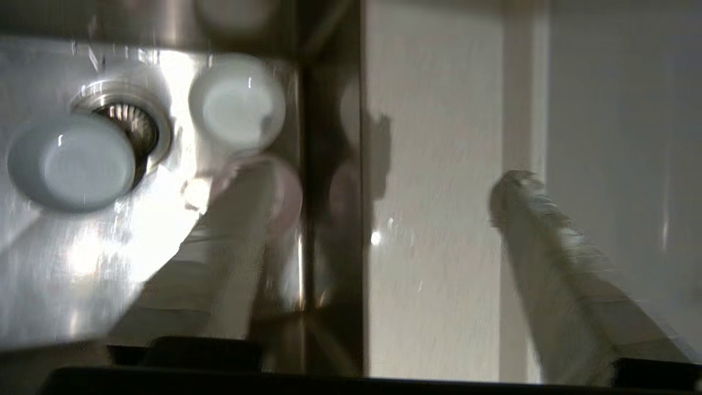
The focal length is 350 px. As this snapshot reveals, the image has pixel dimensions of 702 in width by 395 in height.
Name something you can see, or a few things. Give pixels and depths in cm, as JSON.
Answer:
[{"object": "strainer drain", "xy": [129, 123], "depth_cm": 46.1}]

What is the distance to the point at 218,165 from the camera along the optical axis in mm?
503

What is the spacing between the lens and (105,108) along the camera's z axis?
17.79 inches

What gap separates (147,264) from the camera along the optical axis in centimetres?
48.0
